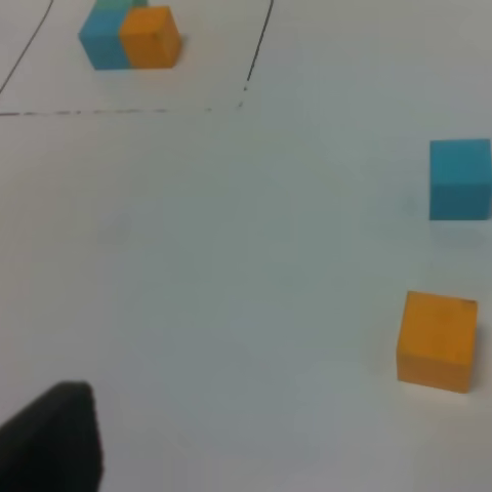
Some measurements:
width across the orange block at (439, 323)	40 mm
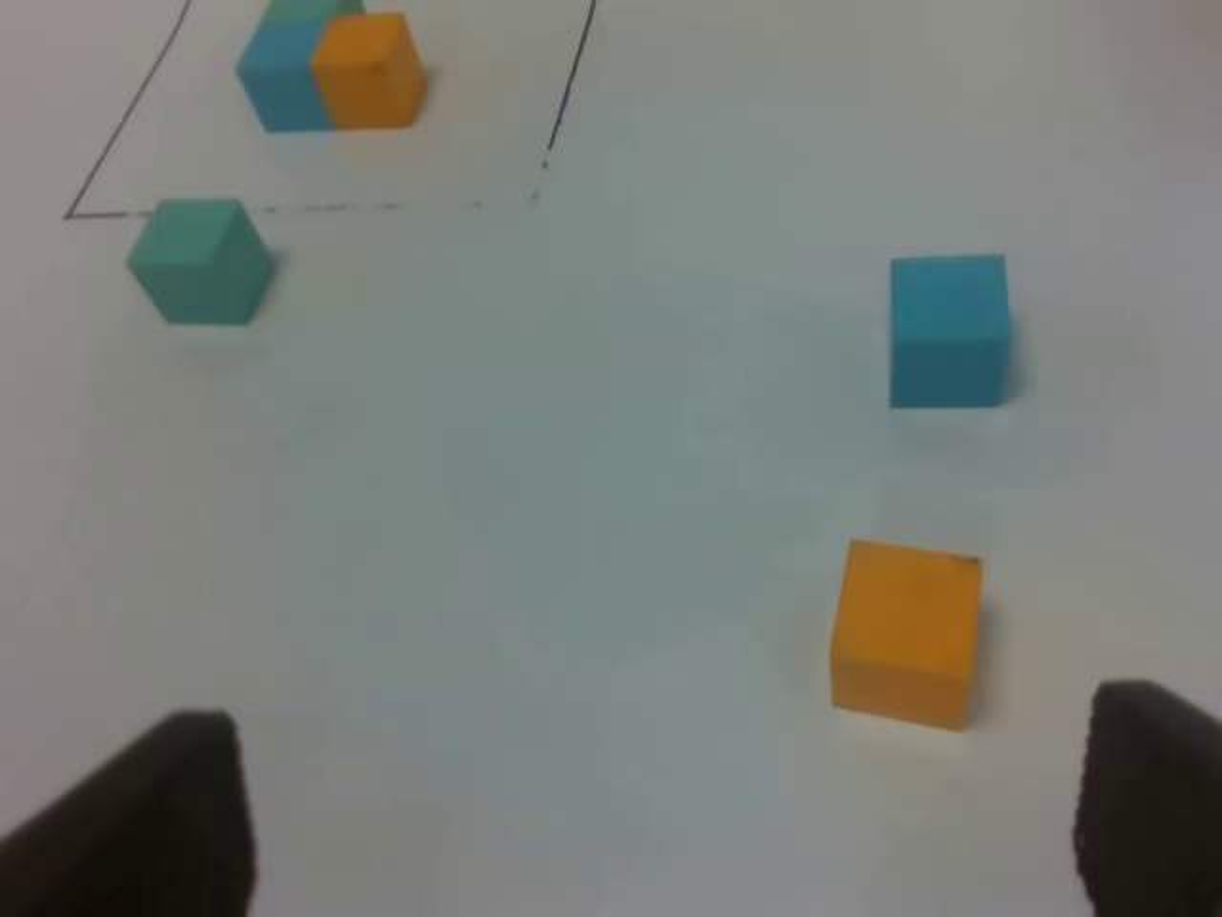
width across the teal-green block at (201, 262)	64 mm
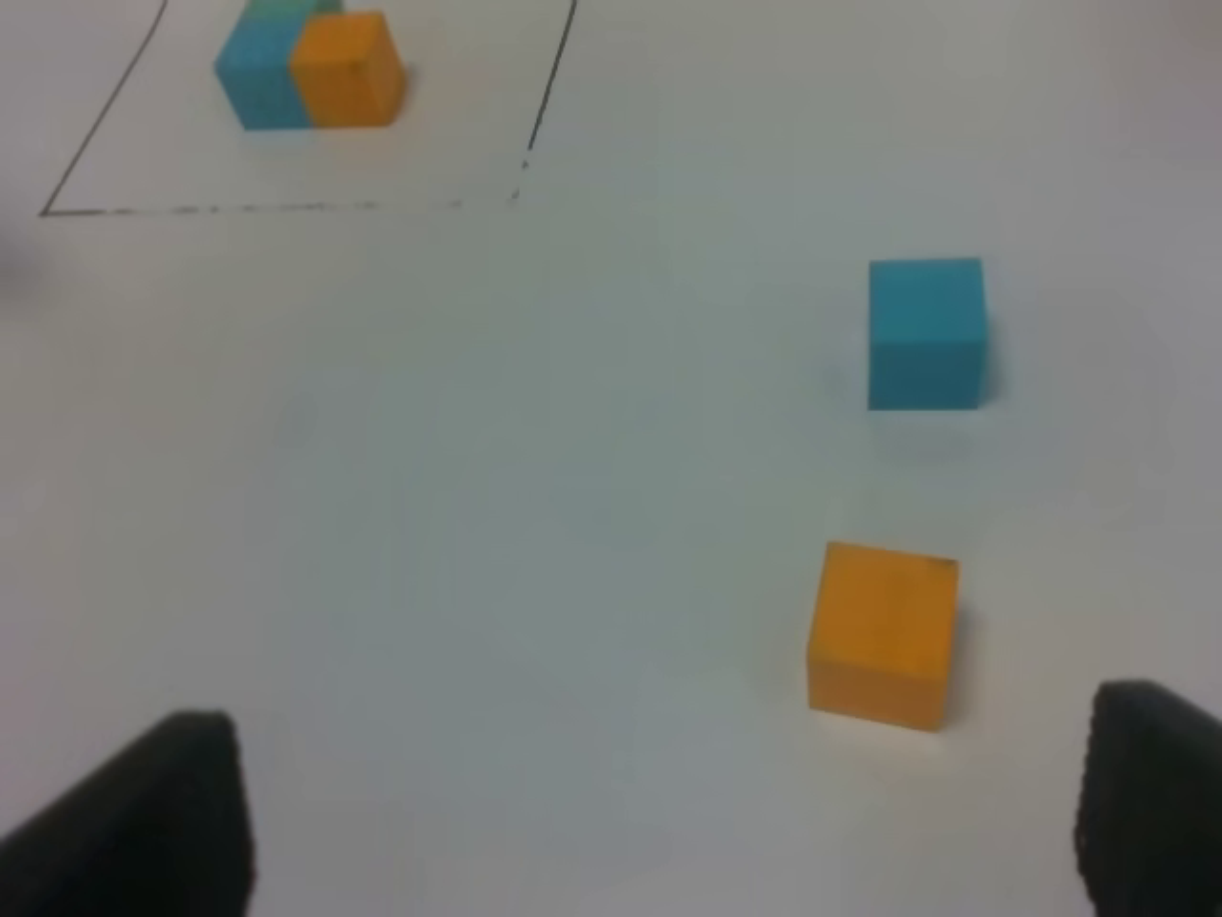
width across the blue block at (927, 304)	39 mm
